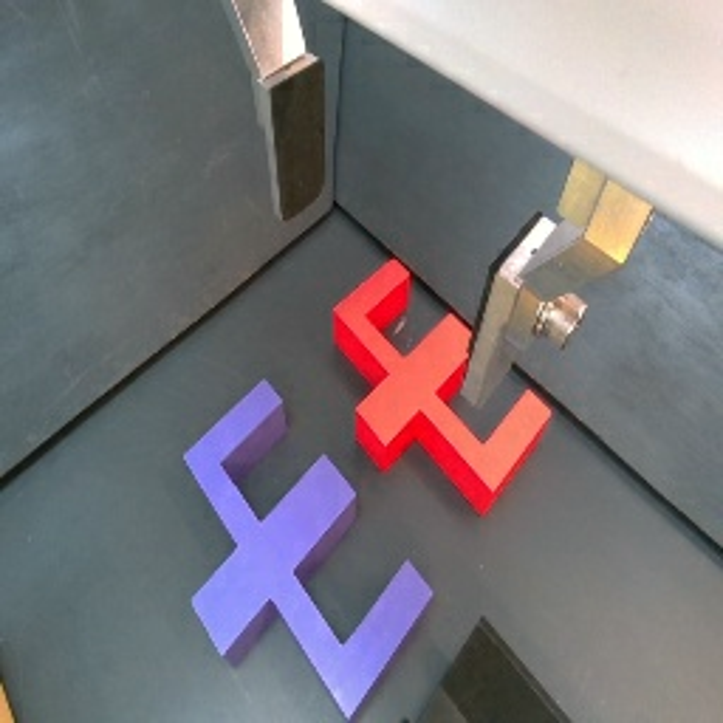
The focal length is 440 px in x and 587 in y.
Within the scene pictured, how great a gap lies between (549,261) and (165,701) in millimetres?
265

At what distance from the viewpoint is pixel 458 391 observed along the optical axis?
1.127 feet

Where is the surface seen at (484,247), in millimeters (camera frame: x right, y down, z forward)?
(108, -72, 362)

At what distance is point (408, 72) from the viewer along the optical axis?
0.40m

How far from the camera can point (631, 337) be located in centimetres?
30.7

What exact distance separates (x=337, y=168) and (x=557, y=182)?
205mm

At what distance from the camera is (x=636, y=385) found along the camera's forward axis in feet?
1.00

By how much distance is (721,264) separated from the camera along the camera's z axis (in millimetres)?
282

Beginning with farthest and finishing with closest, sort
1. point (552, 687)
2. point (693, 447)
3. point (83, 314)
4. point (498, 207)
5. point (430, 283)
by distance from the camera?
point (430, 283)
point (498, 207)
point (83, 314)
point (693, 447)
point (552, 687)

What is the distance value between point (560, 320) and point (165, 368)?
1.022 feet

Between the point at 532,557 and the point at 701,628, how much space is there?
0.330 ft

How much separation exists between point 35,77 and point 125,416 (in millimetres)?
186

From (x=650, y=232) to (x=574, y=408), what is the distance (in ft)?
0.34

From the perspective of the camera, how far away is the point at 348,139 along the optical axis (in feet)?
1.41

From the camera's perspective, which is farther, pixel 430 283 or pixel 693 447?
pixel 430 283

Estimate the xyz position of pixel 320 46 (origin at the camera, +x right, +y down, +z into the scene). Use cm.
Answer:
(-3.1, -22.7, 41.7)

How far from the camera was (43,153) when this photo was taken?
305mm

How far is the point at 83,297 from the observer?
12.70 inches

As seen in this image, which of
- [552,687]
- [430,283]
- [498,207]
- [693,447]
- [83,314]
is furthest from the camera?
[430,283]

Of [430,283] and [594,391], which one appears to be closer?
[594,391]

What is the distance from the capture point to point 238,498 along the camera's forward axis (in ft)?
0.90

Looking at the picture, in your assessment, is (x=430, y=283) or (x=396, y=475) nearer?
(x=396, y=475)

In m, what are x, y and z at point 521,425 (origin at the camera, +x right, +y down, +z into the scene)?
(0.113, 0.030, 0.297)
